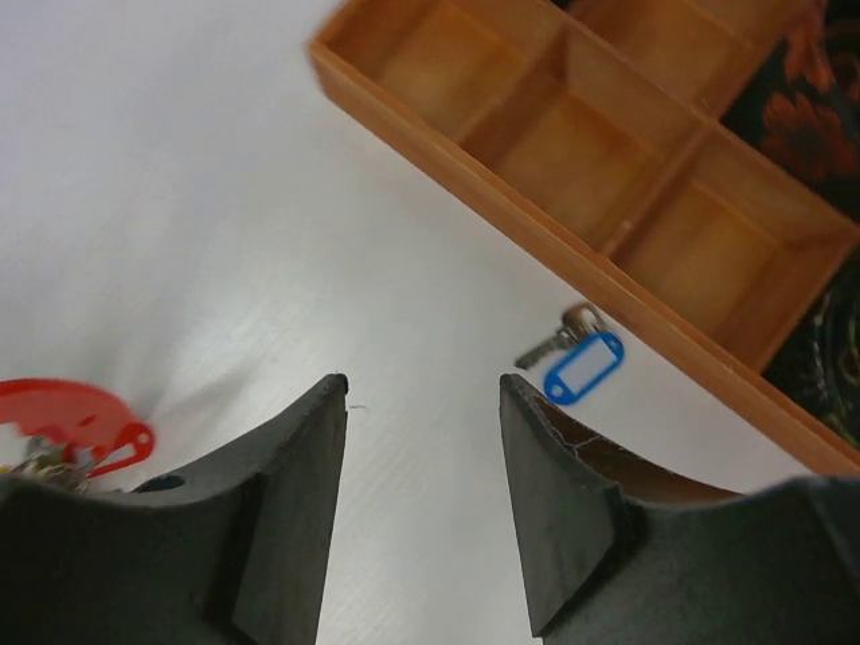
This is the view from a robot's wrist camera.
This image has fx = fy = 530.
**Question:** Approach-axis distance from fingertips to the brown wooden compartment tray at 593,153, please. Use millimeters. Tell me briefly.
**Answer:** 169 mm more.

**Question:** Approach-axis distance from fingertips to the blue-tagged key at 598,355, please. Use millimeters. Tell me briefly.
**Answer:** 80 mm more.

**Question:** Is the brown wooden compartment tray at 593,153 located on the left relative to the gripper in this image? (Y/N)
**Answer:** N

**Question:** Determine if the blue-tagged key at 598,355 is positioned left of the end effector. (Y/N)
**Answer:** N

